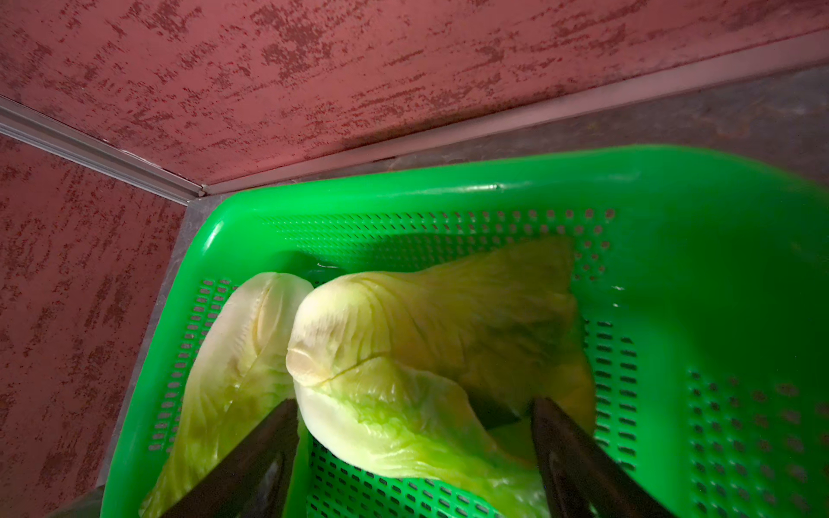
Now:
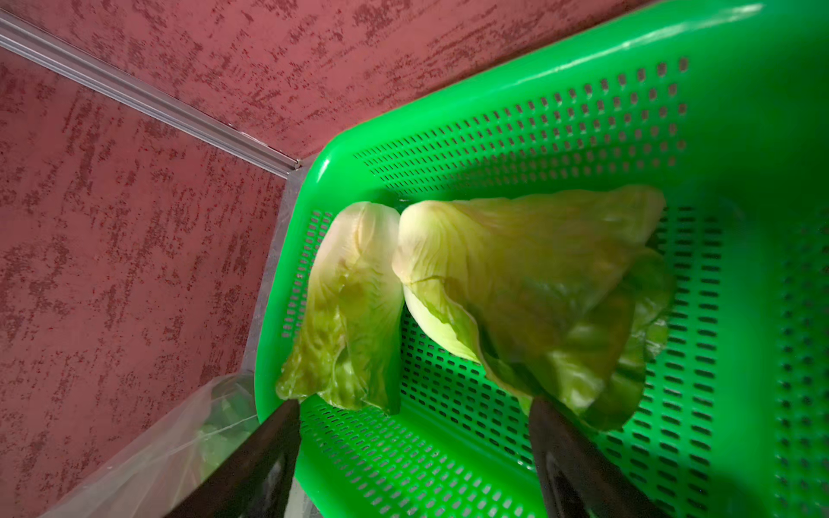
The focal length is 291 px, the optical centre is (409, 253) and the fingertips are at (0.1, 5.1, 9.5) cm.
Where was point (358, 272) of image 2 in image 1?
[253, 380]
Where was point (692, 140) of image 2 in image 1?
[614, 266]
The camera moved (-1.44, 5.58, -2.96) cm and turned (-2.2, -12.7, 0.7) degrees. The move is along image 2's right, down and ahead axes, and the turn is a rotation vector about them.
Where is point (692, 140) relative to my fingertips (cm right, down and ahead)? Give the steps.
In image 1: (614, 266)
Lens distortion: small
With the camera's turn undone = (614, 266) rotated by (2.2, 12.7, -0.7) degrees = (730, 253)
Disparity in y = 253 - 140 = 113 px
Pixels from centre = 253 - 253 = 0 px
Depth = (focal length * move down - pixels from centre * move ahead) / disparity = (291 * 5.58 - 0 * (-2.96)) / 113 = (1623.78 - 0) / 113 = 1623.78 / 113 = 14.4 cm
Right of the camera: about 14.1 cm
Down from the camera: about -5.2 cm
Offset = (right, down, depth) - fingertips = (14.1, -5.2, 14.4) - (0.1, 5.1, 9.5) = (14.0, -10.3, 4.9) cm
If I closed now, would that point be between the fingertips? no
